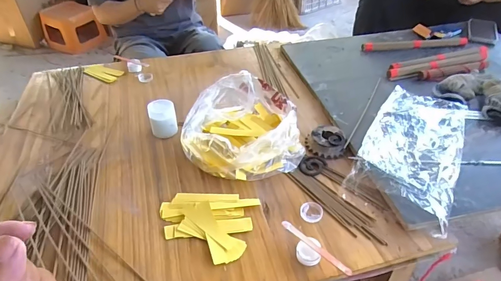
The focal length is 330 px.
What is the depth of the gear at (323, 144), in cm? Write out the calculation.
Endpoints: (304, 142), (346, 142)
Physical size ~ 8.6 cm
Size in pixels = 346 - 304 = 42 px
Depth = focal length * physical size / size in pixels = 330 * 8.6 / 42 = 67.6 cm
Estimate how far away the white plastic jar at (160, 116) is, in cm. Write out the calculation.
Endpoints: (162, 99), (162, 138)
Physical size ~ 8.5 cm
Size in pixels = 138 - 99 = 39 px
Depth = focal length * physical size / size in pixels = 330 * 8.5 / 39 = 71.9 cm
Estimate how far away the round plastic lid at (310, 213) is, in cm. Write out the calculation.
Endpoints: (299, 212), (323, 212)
Physical size ~ 4.1 cm
Size in pixels = 323 - 299 = 24 px
Depth = focal length * physical size / size in pixels = 330 * 4.1 / 24 = 56.4 cm
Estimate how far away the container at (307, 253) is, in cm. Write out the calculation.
Endpoints: (308, 237), (308, 266)
Physical size ~ 4.4 cm
Size in pixels = 266 - 237 = 29 px
Depth = focal length * physical size / size in pixels = 330 * 4.4 / 29 = 50.1 cm
